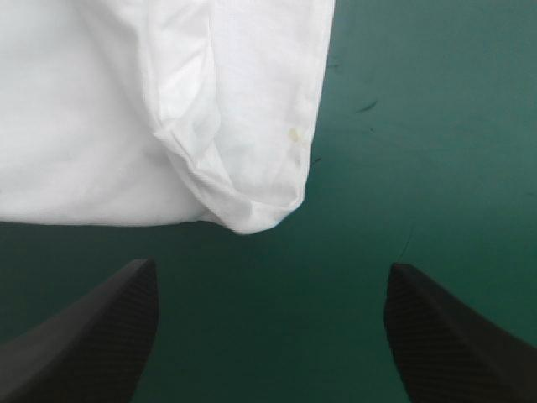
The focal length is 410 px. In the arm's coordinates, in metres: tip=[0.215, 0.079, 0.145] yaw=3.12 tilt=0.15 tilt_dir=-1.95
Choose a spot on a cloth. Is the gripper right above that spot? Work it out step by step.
Cloth: pixel (118, 111)
Spot straight below the gripper: (263, 221)
Error right in the image: about -0.060 m
Error up in the image: about 0.047 m
Image right, in the arm's axes = (cos(yaw), sin(yaw)) = (cos(3.12), sin(3.12)) = (-1.000, 0.022)
Image up, in the arm's axes = (-sin(yaw), cos(yaw)) = (-0.022, -1.000)
Move = error right * image right + error up * image up = -0.060 * (-1.000, 0.022) + 0.047 * (-0.022, -1.000) = (0.059, -0.048) m
New position = tip + move = (0.215, 0.079) + (0.059, -0.048) = (0.274, 0.031) m
Distance to move = sqrt(0.059^2 + (-0.048)^2) = 0.076 m
Lined up (within 0.02 m)? 0.076 >= 0.02, so no
